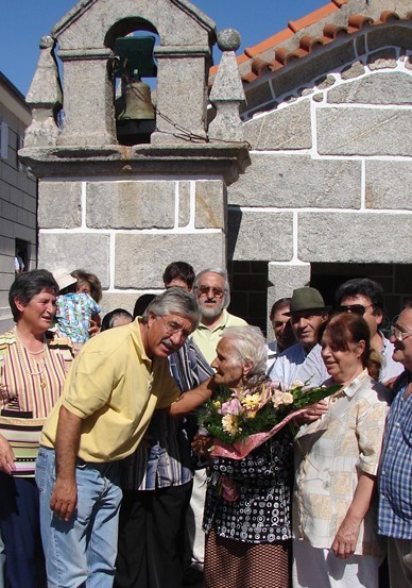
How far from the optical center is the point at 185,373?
391cm

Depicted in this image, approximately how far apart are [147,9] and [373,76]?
1898 millimetres

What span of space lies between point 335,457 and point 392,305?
4.10m

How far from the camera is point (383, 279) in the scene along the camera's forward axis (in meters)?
7.21

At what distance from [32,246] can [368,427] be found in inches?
762

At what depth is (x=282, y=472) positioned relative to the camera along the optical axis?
3449 mm

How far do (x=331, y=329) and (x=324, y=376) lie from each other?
0.85m

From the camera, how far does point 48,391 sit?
151 inches

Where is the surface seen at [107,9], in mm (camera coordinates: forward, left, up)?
(5269, 665, 1919)

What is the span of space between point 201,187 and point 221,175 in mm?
159

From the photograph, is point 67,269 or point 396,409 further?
point 67,269

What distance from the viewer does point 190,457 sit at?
396cm

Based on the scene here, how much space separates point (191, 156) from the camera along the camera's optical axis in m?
5.15

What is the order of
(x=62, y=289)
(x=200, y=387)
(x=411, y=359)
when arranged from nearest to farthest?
(x=411, y=359) < (x=200, y=387) < (x=62, y=289)

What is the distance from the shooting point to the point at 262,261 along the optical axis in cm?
618

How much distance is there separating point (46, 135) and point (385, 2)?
2966 millimetres

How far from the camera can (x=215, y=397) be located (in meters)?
3.59

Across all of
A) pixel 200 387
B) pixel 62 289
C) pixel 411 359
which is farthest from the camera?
pixel 62 289

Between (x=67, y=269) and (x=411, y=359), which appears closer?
(x=411, y=359)

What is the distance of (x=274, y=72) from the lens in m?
6.02

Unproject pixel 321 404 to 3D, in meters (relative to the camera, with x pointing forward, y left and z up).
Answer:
(3.33, -0.50, -0.48)

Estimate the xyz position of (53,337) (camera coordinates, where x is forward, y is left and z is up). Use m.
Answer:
(4.08, 0.82, -0.23)

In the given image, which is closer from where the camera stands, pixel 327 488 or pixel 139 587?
pixel 327 488
